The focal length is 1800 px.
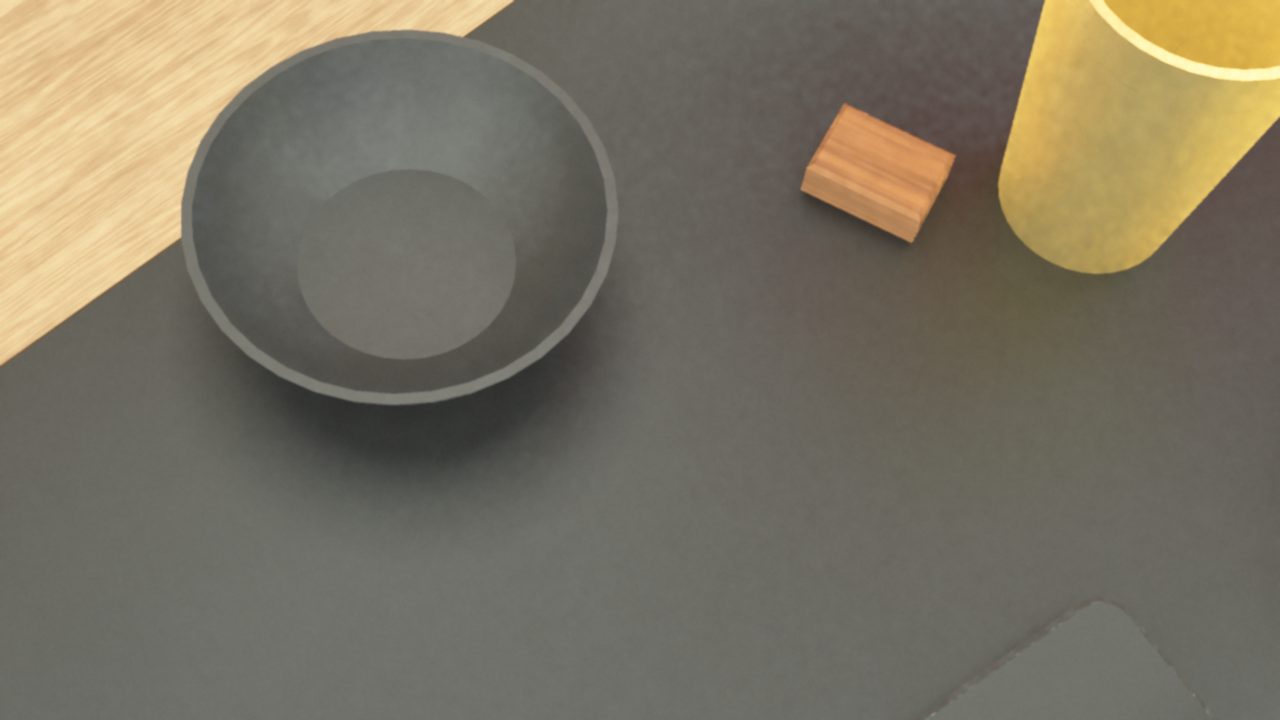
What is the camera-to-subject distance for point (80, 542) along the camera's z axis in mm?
473

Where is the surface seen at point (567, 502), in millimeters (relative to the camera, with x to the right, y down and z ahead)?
(-20, 39, 487)

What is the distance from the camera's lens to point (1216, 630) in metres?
0.483

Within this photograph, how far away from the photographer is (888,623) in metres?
0.478

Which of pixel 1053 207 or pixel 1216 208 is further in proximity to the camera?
pixel 1216 208

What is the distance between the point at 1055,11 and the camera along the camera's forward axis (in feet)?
1.486

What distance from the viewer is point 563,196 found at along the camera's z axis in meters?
0.509

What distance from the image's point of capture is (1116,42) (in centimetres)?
42.9

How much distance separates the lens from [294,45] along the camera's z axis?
2.854 ft

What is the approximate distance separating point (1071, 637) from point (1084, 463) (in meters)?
0.055

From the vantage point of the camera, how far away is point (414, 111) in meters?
0.522

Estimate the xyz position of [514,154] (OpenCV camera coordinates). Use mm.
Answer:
(-36, -59, 519)

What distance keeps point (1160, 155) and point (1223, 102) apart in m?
0.030

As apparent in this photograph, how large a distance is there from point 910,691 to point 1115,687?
52 millimetres

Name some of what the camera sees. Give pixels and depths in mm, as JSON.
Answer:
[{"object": "bowl", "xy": [399, 217], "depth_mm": 518}]

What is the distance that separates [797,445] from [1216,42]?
0.161m

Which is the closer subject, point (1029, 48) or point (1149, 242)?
point (1149, 242)

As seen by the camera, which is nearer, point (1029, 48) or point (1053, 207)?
point (1053, 207)
